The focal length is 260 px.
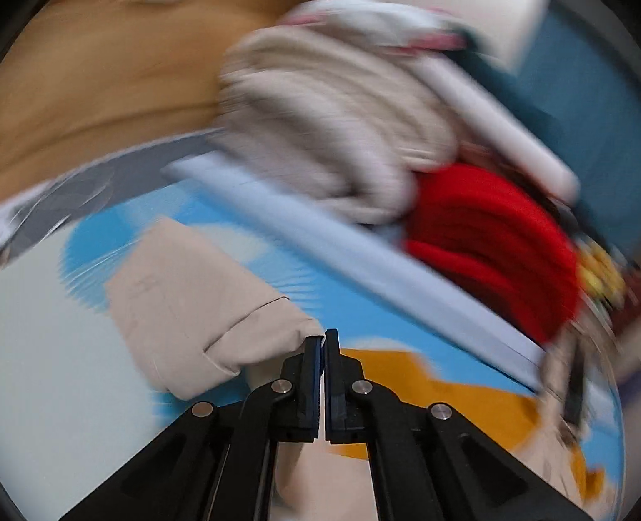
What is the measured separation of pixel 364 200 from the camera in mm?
494

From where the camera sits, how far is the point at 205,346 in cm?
12.9

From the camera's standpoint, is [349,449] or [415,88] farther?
[415,88]

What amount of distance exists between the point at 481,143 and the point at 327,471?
0.656 metres

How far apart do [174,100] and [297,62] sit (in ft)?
1.085

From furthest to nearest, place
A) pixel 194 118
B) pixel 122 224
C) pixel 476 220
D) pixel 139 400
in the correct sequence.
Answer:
1. pixel 194 118
2. pixel 476 220
3. pixel 122 224
4. pixel 139 400

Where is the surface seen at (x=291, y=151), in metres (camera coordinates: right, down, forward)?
(-0.069, -0.254, 0.558)

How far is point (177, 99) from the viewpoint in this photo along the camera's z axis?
1.641 ft

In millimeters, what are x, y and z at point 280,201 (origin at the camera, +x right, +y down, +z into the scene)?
(-77, -114, 481)

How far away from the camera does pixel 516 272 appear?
45.0 cm

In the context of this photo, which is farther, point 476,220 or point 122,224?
point 476,220

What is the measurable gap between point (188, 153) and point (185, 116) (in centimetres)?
13.3

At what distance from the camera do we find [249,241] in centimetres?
41.6

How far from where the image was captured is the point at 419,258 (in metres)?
0.523

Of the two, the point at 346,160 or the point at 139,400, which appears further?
the point at 346,160

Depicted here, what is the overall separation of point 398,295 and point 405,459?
397 millimetres

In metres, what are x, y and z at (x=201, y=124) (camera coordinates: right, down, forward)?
(-0.351, -0.404, 0.624)

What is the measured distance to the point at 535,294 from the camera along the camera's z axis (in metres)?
0.442

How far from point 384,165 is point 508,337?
1.566 ft

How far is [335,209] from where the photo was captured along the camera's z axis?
517 millimetres

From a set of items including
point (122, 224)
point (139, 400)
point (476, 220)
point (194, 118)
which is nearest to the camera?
point (139, 400)

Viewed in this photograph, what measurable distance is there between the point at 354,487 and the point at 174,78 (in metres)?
0.847

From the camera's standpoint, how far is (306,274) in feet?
1.344
